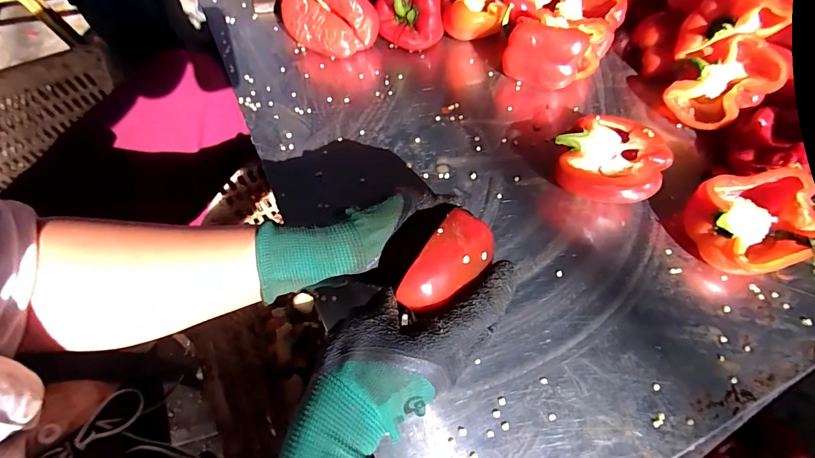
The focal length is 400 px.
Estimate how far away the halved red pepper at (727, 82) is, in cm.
44.7
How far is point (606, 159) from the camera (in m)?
0.383
